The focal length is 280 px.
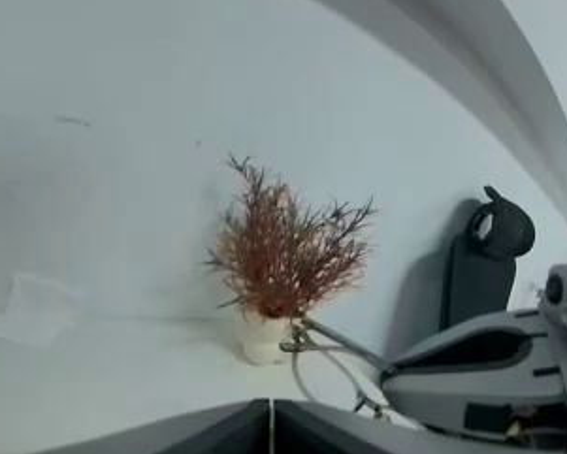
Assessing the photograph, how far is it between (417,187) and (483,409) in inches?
22.82

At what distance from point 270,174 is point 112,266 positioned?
10.88 inches

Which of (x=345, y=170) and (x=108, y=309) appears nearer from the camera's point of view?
(x=108, y=309)

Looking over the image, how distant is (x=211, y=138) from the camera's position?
398 millimetres

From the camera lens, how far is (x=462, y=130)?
25.71 inches

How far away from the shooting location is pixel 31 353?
9.91 inches

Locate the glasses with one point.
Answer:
[324,368]

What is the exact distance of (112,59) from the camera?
0.312 metres

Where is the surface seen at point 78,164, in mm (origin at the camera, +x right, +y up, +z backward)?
(-265, 87, -322)

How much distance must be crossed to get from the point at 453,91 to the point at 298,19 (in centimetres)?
42.6

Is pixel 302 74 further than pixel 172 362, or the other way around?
pixel 302 74

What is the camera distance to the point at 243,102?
40.5cm

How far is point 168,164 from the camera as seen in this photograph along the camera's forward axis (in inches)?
14.88

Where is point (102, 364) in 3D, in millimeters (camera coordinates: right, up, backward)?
(-220, -162, -283)

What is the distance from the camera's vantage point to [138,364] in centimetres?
30.3

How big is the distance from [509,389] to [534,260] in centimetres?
160.4

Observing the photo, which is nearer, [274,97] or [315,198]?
[274,97]

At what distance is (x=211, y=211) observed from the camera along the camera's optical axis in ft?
1.382
